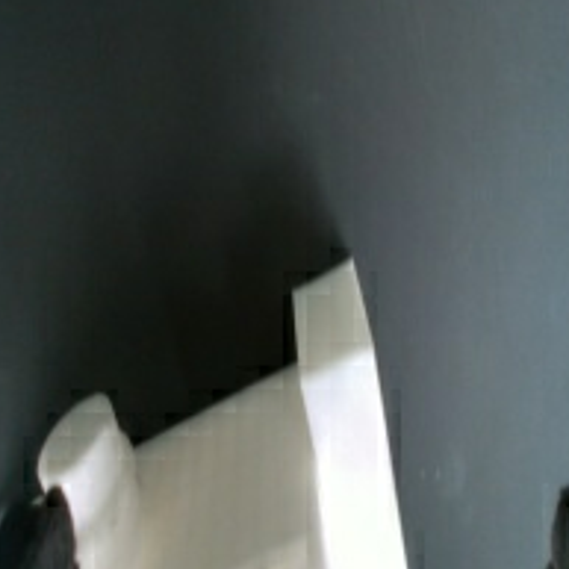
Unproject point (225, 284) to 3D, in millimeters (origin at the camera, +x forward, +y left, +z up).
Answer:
(148, 19, 0)

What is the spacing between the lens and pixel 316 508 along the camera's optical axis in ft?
0.39

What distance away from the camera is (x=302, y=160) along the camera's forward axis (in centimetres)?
13.9

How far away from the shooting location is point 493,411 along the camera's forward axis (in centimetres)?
16.5

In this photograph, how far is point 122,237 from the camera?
0.468ft

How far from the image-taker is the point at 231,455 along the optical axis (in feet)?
0.47

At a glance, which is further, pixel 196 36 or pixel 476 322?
pixel 476 322

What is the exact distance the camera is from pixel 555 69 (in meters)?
0.14

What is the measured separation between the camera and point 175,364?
0.15m

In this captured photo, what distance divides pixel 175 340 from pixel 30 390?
4.9 centimetres

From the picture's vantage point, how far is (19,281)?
0.14 metres

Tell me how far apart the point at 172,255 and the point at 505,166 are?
10.4 centimetres

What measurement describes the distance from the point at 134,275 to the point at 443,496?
0.391 feet

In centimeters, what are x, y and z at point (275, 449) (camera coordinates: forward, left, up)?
(13.8, 0.3, -2.8)

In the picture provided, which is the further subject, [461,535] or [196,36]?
[461,535]

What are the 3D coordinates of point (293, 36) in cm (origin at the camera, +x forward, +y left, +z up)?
(13.0, -0.2, 3.9)

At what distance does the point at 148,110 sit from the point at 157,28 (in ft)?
0.04

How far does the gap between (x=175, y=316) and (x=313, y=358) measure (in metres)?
0.05

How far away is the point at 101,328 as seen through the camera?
15.0 cm

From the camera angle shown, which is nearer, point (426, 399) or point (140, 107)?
point (140, 107)
